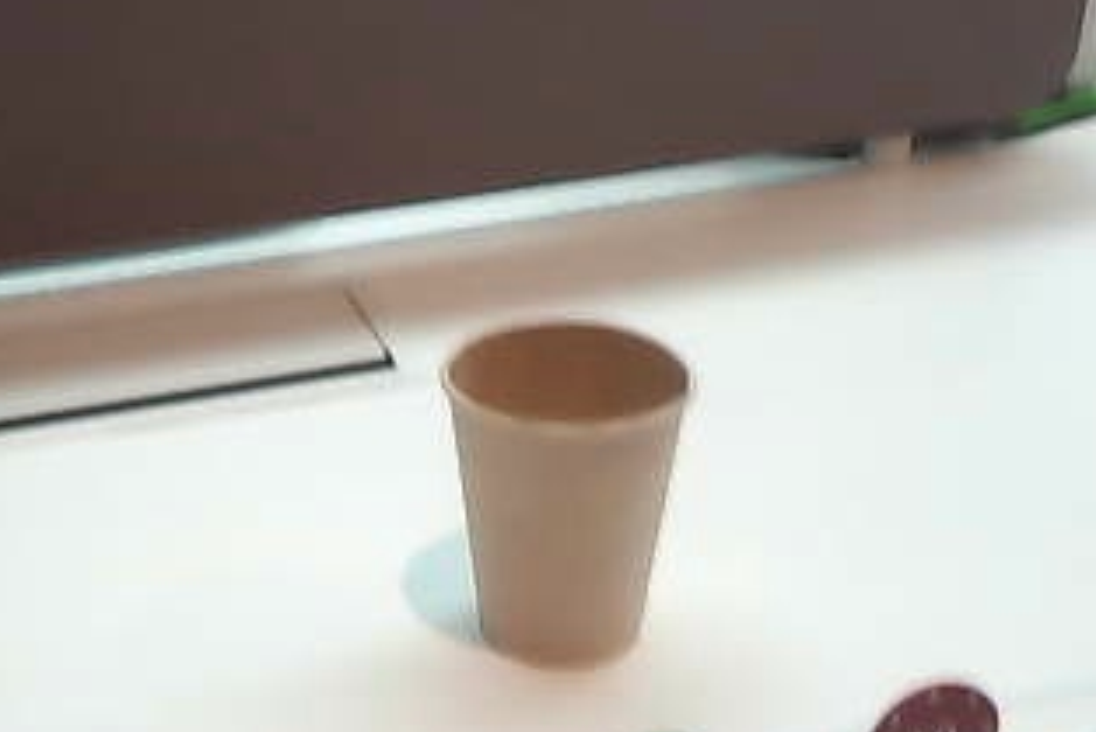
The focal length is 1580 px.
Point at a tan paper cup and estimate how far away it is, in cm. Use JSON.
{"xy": [576, 548], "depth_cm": 46.8}
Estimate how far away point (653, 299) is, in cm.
73.0
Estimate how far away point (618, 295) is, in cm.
73.6
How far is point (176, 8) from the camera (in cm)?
70.5
